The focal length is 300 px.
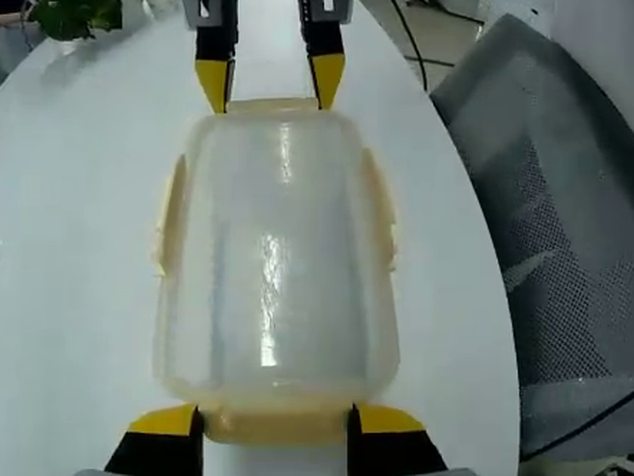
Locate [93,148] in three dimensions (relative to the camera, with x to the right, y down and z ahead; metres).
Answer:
(-0.283, -0.125, 0.304)

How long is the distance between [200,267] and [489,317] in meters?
0.233

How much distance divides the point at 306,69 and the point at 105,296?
1.203 feet

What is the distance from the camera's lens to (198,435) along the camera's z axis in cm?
7.7

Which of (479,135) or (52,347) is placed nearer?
(52,347)

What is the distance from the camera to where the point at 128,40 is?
47.1cm

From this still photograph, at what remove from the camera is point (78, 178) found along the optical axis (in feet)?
0.921

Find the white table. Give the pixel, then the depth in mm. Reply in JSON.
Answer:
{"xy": [53, 245], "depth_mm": 238}

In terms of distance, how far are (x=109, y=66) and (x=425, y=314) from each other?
0.651m

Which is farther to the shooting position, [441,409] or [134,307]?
[134,307]

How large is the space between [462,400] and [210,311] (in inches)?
7.81

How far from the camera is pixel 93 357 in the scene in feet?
0.628

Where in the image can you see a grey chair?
(581, 232)

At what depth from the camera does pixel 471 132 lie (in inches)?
12.92

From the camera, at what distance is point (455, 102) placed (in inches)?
13.20

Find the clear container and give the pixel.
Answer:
(276, 261)

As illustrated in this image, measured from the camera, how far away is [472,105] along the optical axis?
1.035ft

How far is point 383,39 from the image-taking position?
44.2 cm

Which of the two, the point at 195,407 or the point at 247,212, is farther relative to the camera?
the point at 247,212

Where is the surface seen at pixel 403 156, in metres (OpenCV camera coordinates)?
(0.091, -0.085, 0.301)
